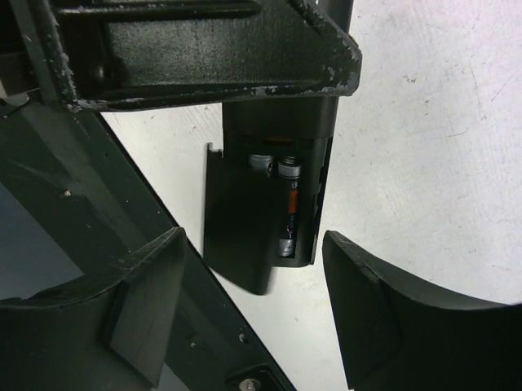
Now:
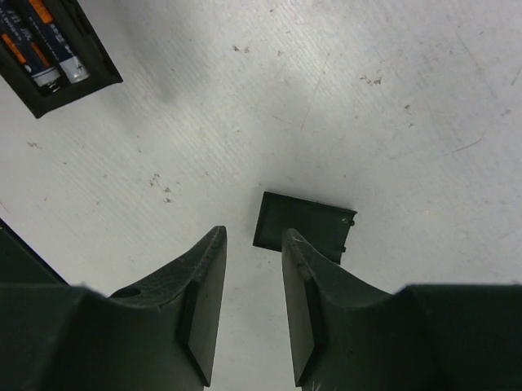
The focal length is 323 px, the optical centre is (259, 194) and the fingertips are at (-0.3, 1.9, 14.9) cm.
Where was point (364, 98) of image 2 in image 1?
[401, 90]
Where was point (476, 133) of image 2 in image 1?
[463, 127]
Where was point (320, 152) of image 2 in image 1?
[364, 120]
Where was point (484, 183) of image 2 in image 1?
[459, 161]
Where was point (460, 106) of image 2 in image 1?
[458, 108]
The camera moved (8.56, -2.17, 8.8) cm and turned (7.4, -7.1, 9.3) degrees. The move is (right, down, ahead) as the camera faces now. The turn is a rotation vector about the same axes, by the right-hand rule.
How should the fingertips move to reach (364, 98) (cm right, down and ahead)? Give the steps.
Same point in image 1: (401, 90)
Lens distortion: small
With the camera's turn undone = (401, 90) rotated by (-7.4, 7.1, -9.3) degrees = (429, 104)
Parallax in x = 429 − 364 = 65 px
Pixels from centre = 429 − 259 = 170 px
Depth = (focal length × move right − pixels from centre × move ahead) ÷ parallax = (323 × 8.56 − 170 × 8.8) ÷ 65 = (2764.88 − 1496) ÷ 65 = 1268.88 ÷ 65 = 19.5 cm
Right of the camera = (x − centre x) × depth ÷ focal length = (364 − 259) × 19.5 ÷ 323 = 6.3 cm
Down from the camera = (y − centre y) × depth ÷ focal length = (98 − 194) × 19.5 ÷ 323 = -5.8 cm
From the fingertips = (right, down, depth) − fingertips = (6.3, -5.8, 19.5) − (-0.3, 1.9, 14.9) = (6.6, -7.7, 4.6) cm
Is that point where the fingertips would close? no
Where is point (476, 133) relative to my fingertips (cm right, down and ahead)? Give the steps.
Same point in image 1: (463, 127)
Lens distortion: small
With the camera's turn undone = (463, 127) rotated by (-7.4, 7.1, -9.3) degrees = (506, 128)
Parallax in x = 506 − 476 = 30 px
Pixels from centre = 506 − 259 = 247 px
Depth = (focal length × move right − pixels from centre × move ahead) ÷ parallax = (323 × 8.56 − 247 × 8.8) ÷ 30 = (2764.88 − 2173.6) ÷ 30 = 591.28 ÷ 30 = 19.7 cm
Right of the camera ≈ 13.5 cm
Down from the camera ≈ -3.8 cm
From the fingertips = (right, down, depth) − fingertips = (13.5, -3.8, 19.7) − (-0.3, 1.9, 14.9) = (13.8, -5.7, 4.8) cm
Is that point where the fingertips would close? no
